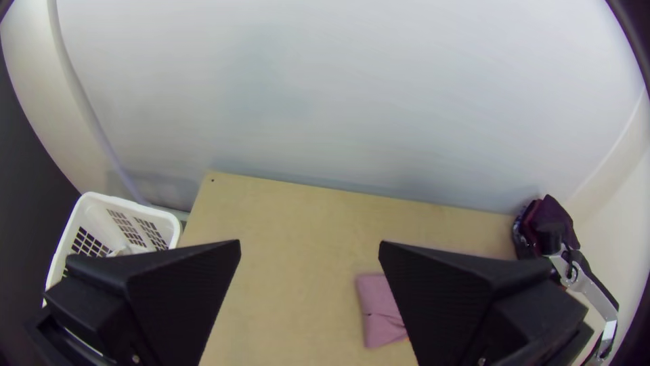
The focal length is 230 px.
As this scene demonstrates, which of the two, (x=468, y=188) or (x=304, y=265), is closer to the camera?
(x=304, y=265)

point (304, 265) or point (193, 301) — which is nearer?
point (193, 301)

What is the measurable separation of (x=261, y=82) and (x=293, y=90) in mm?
62

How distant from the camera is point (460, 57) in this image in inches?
12.01

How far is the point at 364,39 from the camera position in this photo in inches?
12.51

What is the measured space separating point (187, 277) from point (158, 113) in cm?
54.9

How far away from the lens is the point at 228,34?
318 mm

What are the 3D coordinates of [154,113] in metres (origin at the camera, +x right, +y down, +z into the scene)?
(-0.371, -0.178, 0.455)

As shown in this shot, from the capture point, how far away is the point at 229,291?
390mm

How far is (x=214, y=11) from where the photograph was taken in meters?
0.28

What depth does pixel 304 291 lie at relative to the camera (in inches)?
16.09

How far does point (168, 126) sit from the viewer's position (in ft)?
1.61

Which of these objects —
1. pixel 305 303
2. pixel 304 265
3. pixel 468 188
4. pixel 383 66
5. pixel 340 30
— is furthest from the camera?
pixel 468 188

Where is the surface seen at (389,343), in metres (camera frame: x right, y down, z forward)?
(0.154, 0.297, 0.354)

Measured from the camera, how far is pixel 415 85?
0.37 meters

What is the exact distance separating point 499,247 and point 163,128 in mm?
977

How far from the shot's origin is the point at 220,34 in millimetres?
318

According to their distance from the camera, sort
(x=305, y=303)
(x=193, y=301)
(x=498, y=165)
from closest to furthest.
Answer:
(x=193, y=301)
(x=305, y=303)
(x=498, y=165)

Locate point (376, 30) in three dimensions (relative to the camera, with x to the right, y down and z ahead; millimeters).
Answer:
(109, -251, 300)

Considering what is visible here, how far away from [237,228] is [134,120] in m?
0.41

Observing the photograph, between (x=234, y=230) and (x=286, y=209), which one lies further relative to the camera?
(x=286, y=209)

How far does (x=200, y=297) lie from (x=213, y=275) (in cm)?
1.1

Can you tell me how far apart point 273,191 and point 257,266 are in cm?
17.9
